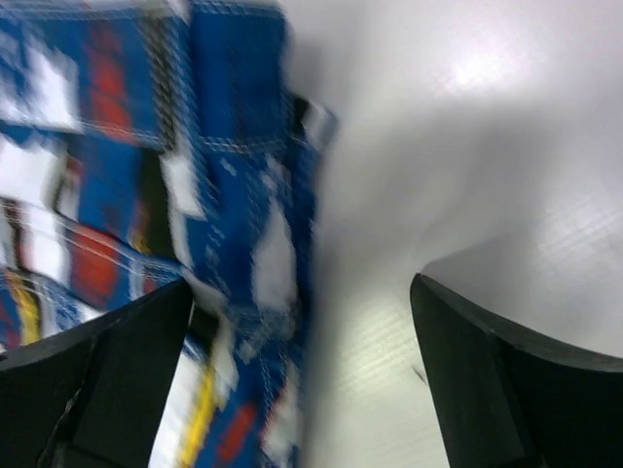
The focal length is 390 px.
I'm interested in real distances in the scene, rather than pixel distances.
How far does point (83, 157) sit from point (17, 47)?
4.4 cm

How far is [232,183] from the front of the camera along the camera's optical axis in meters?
0.12

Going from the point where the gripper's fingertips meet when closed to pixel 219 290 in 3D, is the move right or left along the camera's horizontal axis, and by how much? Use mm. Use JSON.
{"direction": "left", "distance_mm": 27}

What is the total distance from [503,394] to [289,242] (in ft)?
0.28

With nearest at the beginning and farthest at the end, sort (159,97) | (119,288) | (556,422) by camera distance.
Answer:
1. (556,422)
2. (159,97)
3. (119,288)

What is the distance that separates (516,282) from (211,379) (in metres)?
0.12

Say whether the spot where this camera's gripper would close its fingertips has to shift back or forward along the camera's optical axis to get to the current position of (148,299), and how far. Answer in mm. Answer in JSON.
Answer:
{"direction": "back", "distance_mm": 31}

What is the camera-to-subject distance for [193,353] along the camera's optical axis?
146 mm

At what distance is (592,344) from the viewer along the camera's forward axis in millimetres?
136

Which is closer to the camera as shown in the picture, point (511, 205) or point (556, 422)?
point (556, 422)

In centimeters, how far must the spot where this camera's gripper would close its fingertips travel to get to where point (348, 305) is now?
3.1

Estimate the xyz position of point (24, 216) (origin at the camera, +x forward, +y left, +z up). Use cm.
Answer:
(16.4, 12.4, 0.9)

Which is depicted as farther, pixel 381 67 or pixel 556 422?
pixel 381 67

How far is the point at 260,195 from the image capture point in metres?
0.13

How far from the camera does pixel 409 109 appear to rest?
0.14m

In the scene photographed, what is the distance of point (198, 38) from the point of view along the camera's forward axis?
0.11 m

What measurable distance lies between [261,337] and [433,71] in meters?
0.11

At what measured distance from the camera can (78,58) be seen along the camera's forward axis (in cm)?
12.5

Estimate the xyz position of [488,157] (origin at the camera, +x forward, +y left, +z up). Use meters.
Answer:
(0.135, -0.061, 0.028)

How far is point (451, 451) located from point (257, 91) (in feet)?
0.40

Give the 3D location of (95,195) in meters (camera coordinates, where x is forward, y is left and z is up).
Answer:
(0.143, 0.082, 0.016)

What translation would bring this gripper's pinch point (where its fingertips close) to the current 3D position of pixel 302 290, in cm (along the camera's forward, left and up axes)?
(1.7, 0.0, -0.4)

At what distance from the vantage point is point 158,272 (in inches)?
5.54

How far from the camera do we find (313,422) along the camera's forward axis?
0.626 ft

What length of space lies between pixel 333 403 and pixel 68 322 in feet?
0.42

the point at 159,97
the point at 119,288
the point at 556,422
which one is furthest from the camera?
the point at 119,288

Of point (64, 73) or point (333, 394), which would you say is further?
point (333, 394)
